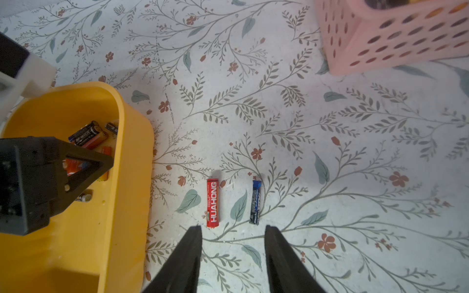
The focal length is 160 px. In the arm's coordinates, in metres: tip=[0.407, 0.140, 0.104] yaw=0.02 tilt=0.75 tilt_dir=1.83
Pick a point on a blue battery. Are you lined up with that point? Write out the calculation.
Blue battery: at (254, 201)
Going straight down, the gripper lands at: (249, 216)
Error right in the image ~ 0.006 m
Error up in the image ~ 0.014 m
Image right, in the arm's axes = (cos(yaw), sin(yaw)) = (cos(0.02), sin(0.02)) = (1.000, 0.020)
Image up, in the arm's axes = (-sin(yaw), cos(yaw)) = (-0.020, 1.000)
Move = error right * image right + error up * image up = 0.006 * (1.000, 0.020) + 0.014 * (-0.020, 1.000) = (0.006, 0.014) m
New position = tip + move = (0.407, 0.140) + (0.006, 0.014) = (0.413, 0.154) m
Distance to move = sqrt(0.006**2 + 0.014**2) = 0.015 m
Lined up (within 0.02 m)? 0.015 < 0.02, so yes
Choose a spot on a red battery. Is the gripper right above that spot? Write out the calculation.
Red battery: at (213, 202)
Going straight down, the gripper lands at: (249, 216)
Error right in the image ~ -0.039 m
Error up in the image ~ 0.013 m
Image right, in the arm's axes = (cos(yaw), sin(yaw)) = (cos(0.02), sin(0.02)) = (1.000, 0.020)
Image up, in the arm's axes = (-sin(yaw), cos(yaw)) = (-0.020, 1.000)
Move = error right * image right + error up * image up = -0.039 * (1.000, 0.020) + 0.013 * (-0.020, 1.000) = (-0.039, 0.012) m
New position = tip + move = (0.407, 0.140) + (-0.039, 0.012) = (0.368, 0.152) m
Distance to move = sqrt((-0.039)**2 + 0.012**2) = 0.041 m
Lined up (within 0.02 m)? 0.041 >= 0.02, so no
